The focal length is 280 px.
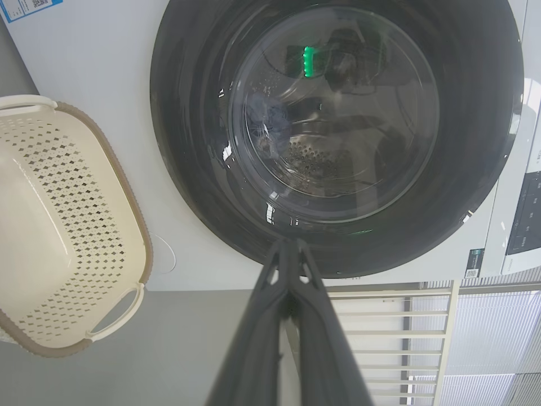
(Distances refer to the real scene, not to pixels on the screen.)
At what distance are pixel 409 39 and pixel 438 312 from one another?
1753 mm

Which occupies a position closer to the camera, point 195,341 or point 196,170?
point 196,170

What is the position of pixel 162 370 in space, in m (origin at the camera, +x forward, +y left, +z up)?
(0.672, 0.265, -0.412)

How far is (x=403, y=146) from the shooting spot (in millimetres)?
389

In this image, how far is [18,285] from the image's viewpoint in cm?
42.2

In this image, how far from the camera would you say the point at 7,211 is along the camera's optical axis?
428 millimetres

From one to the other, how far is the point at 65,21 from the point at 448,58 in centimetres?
51.0

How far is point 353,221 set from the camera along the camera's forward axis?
0.441m

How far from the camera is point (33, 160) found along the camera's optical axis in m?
0.452

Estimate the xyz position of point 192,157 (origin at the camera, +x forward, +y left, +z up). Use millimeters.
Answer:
(423, 113, 67)

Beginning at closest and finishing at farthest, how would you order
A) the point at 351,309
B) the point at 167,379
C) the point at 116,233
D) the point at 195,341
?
the point at 116,233 → the point at 167,379 → the point at 195,341 → the point at 351,309

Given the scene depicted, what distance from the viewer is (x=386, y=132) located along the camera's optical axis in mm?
392

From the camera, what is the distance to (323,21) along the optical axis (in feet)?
1.165

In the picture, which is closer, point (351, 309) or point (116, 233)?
point (116, 233)

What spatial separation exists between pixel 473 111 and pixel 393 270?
0.291 metres

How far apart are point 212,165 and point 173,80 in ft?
0.403

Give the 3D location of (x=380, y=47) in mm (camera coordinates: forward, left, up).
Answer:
(352, -144, 204)

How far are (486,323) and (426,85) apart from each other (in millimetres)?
1914

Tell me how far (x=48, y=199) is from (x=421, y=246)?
60.4cm

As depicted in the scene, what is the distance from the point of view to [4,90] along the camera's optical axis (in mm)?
435

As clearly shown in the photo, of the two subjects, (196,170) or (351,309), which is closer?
(196,170)

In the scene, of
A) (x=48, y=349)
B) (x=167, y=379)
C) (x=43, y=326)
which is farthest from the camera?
(x=167, y=379)

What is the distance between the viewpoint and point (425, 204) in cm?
38.6
